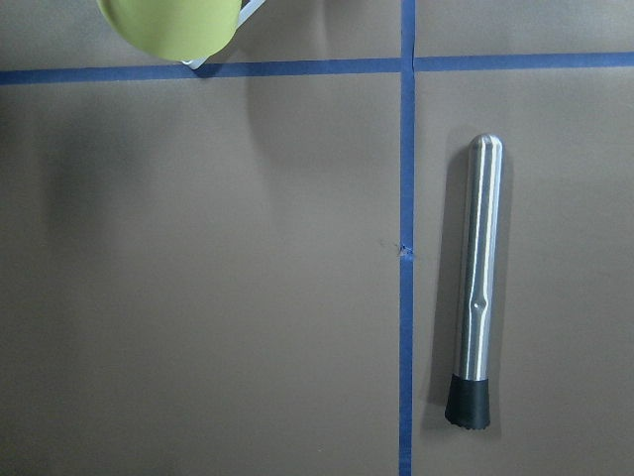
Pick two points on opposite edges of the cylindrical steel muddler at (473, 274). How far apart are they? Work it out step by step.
Actual size ≈ 20.6 cm
Opposite edges: (466, 428), (481, 135)
Size in pixels = √((481 − 466)² + (428 − 135)²) = 293 px
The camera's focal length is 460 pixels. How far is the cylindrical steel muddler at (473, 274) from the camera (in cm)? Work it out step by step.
Depth = focal length × actual size / size in pixels = 460 × 20.6 / 293 = 32.3 cm
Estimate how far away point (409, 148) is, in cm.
33.3
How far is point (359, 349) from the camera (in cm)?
35.2
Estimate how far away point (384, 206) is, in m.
0.339
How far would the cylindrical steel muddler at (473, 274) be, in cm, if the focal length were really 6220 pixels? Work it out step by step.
Depth = focal length × actual size / size in pixels = 6220 × 20.6 / 293 = 437.3 cm
